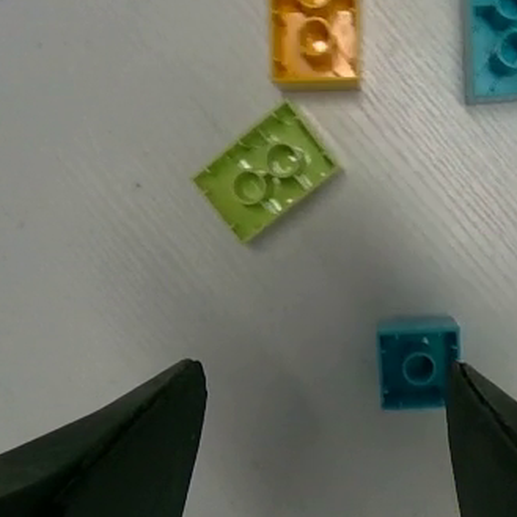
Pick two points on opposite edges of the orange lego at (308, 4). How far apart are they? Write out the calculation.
True span ≈ 3.0 cm
Edge pixels: (271, 4), (357, 4)
Span in pixels = 357 - 271 = 86 px
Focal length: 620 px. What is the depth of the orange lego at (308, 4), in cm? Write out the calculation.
Depth = focal length * true span / span in pixels = 620 * 3.0 / 86 = 21.6 cm
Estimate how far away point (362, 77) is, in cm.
23.8
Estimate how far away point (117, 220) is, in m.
0.254
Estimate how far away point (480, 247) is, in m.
0.248
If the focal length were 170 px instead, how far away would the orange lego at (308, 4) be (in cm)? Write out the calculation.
Depth = focal length * true span / span in pixels = 170 * 3.0 / 86 = 5.9 cm
